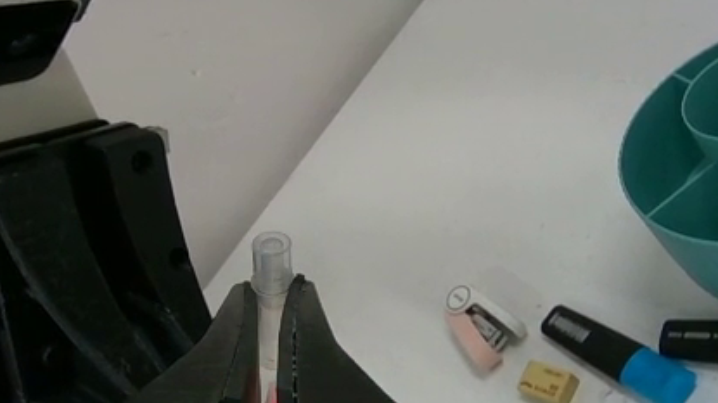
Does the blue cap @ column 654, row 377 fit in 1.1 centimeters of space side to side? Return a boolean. false
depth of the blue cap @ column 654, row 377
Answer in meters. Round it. 0.38 meters
